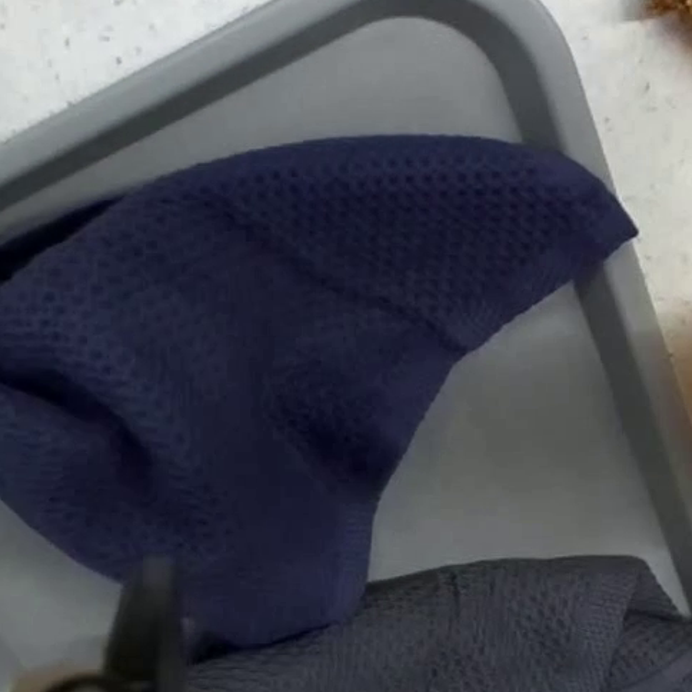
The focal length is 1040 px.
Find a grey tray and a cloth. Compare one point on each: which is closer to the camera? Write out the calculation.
Grey tray: at (552, 466), depth ≈ 40.6 cm
Cloth: at (183, 352), depth ≈ 31.1 cm
Depths: 31.1 < 40.6
Answer: cloth
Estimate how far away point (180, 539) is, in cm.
33.5
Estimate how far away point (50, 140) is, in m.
0.332
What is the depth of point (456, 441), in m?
0.401
